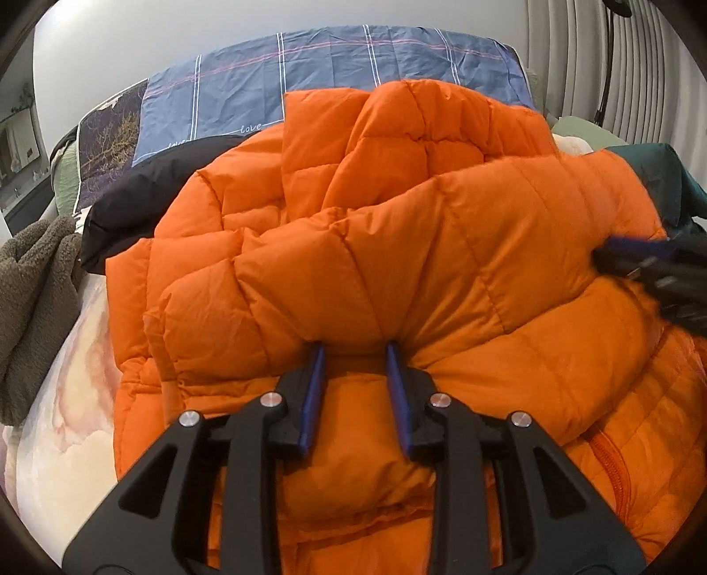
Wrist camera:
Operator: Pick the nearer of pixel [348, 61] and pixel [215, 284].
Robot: pixel [215, 284]
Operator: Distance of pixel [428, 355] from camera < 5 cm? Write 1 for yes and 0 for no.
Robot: 0
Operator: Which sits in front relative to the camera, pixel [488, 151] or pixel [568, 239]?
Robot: pixel [568, 239]
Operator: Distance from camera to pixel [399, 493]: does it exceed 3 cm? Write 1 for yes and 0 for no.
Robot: 1
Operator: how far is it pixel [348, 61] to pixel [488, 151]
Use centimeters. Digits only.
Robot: 81.9
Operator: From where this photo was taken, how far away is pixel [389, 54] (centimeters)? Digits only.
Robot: 66.4
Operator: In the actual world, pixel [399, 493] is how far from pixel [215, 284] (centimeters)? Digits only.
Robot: 9.2
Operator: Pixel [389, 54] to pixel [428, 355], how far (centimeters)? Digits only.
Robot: 98.2
